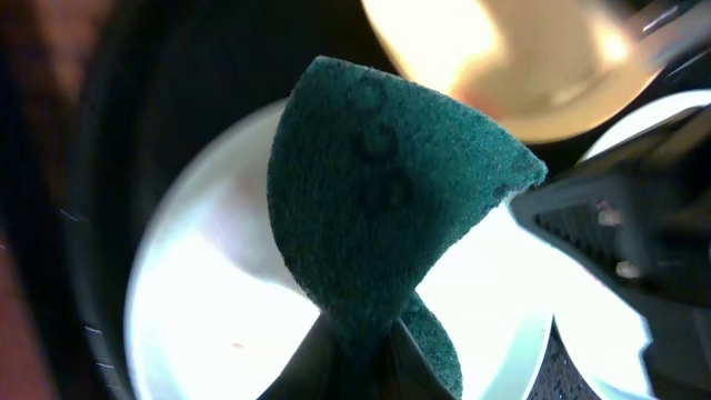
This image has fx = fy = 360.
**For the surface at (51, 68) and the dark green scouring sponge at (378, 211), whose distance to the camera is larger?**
The surface at (51, 68) sits farther back.

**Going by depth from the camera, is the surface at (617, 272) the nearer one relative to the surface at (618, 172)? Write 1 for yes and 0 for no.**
0

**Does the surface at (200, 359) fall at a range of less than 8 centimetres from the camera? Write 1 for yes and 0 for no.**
0

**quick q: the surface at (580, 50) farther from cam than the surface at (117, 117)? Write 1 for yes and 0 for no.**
1

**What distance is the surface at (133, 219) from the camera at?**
Its depth is about 15.3 centimetres.

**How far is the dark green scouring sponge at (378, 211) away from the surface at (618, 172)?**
Straight line: 8.8 centimetres.

